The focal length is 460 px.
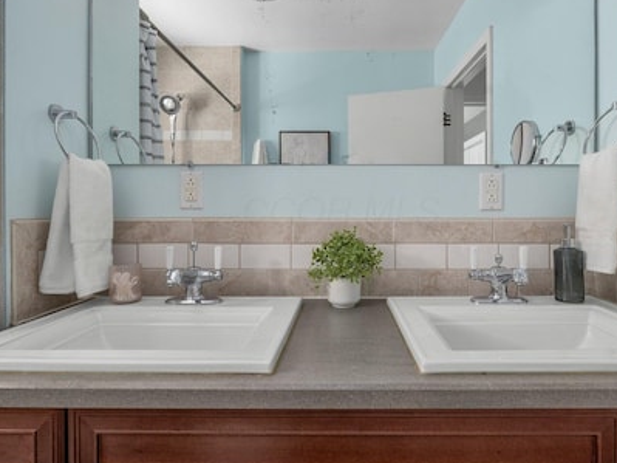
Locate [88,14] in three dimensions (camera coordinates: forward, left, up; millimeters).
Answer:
(1501, 700, 696)

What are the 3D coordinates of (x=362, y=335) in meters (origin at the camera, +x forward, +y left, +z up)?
(1.07, -0.13, -0.24)

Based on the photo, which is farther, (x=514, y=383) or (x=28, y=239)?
(x=28, y=239)

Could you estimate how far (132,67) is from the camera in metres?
1.51

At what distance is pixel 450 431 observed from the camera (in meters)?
0.79

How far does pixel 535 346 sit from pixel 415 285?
1.25 ft

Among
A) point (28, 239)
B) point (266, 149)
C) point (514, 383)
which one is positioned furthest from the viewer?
point (266, 149)

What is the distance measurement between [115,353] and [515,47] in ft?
4.64

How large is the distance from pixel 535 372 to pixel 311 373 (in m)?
0.39

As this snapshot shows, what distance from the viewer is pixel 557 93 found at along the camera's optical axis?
1.40m

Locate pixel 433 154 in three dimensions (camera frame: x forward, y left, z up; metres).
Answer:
(1.43, -0.40, 0.25)

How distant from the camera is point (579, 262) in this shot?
1.27 meters

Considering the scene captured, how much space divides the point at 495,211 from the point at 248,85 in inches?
35.0

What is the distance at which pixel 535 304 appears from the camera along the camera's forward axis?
4.19 ft

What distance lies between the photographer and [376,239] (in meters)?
1.44

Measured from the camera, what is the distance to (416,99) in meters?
1.43

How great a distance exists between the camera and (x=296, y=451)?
0.81 metres

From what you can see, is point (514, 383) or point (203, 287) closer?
point (514, 383)

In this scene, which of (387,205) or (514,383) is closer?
(514,383)

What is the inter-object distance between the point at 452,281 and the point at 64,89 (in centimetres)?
130

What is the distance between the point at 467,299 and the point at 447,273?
108mm

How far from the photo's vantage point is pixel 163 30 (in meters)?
1.48

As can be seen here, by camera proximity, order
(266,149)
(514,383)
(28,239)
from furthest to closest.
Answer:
(266,149), (28,239), (514,383)
